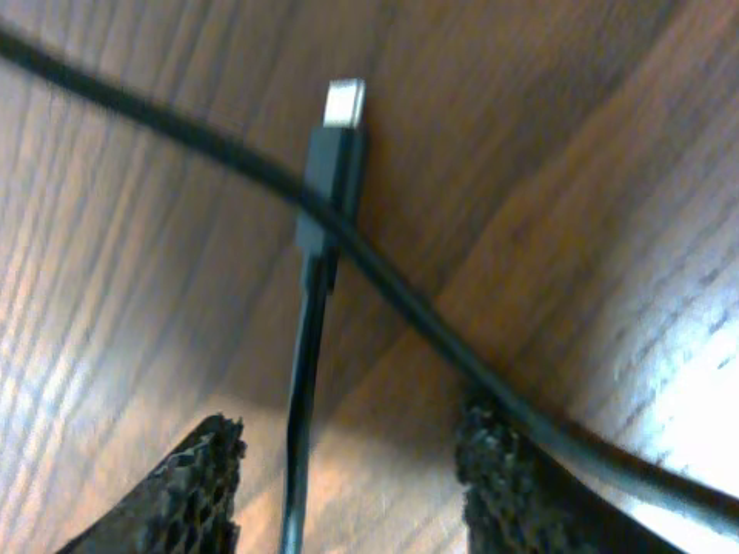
Of the point at (385, 307) and the point at (76, 354), which one is farther from the camera? Return JSON.
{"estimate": "point at (76, 354)"}
the depth at the point at (287, 94) (cm)? Return JSON.
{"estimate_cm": 9}
how far away is the point at (11, 74) from the camera in this shot
Measure in cm. Return JSON.
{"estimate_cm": 11}
From where this photo was taken, how far away is the point at (128, 257) (cm)? Return JSON.
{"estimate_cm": 12}
Checking: how far is the point at (107, 245) from my camera right now (cm)? Return JSON.
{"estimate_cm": 12}
Tell me the distance from the camera to the point at (494, 228). Measure in cm. Return JSON.
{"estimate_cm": 9}
